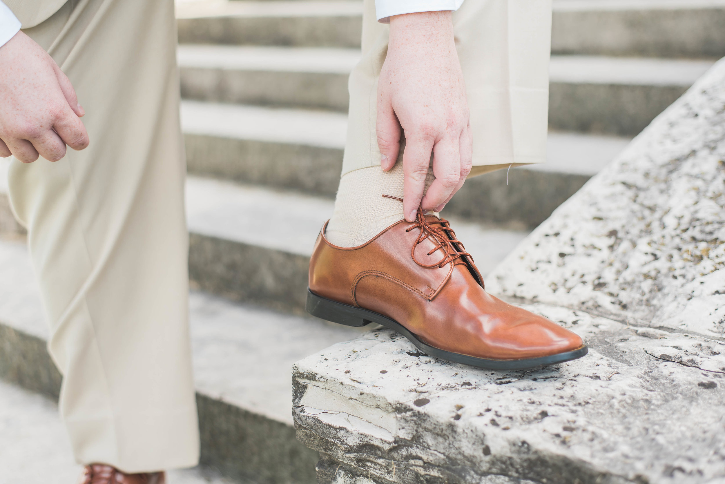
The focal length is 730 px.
Question: What's the biggest dimension of the brown leather dress shoe seen at (431,298) in cm? Just the number.
Answer: 27.9

Question: Need the black shoe sole seen at (372,317)'s length. Answer in cm. Just the number.
Answer: 29.7

Question: Jaw opening for the brown leather dress shoe seen at (431,298) in cm? Just the number.
Answer: 11.3

